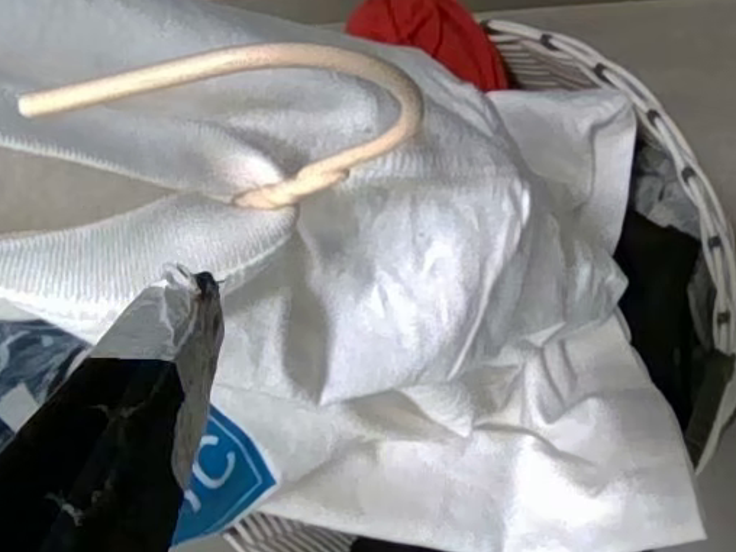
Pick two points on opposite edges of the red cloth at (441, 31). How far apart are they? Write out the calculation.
Actual span ≈ 8.2 cm
Edges: (366, 0), (500, 56)
Span in the image = √((500 - 366)² + (56 - 0)²) = 145 px
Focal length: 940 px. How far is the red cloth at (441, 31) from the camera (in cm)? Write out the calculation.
Depth = focal length × actual span / span in the image = 940 × 8.2 / 145 = 53.2 cm
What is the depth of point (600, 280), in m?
0.46
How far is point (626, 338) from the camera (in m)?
0.48
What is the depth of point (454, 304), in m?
0.32
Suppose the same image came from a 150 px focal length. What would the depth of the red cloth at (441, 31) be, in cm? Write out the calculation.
Depth = focal length × actual span / span in the image = 150 × 8.2 / 145 = 8.5 cm
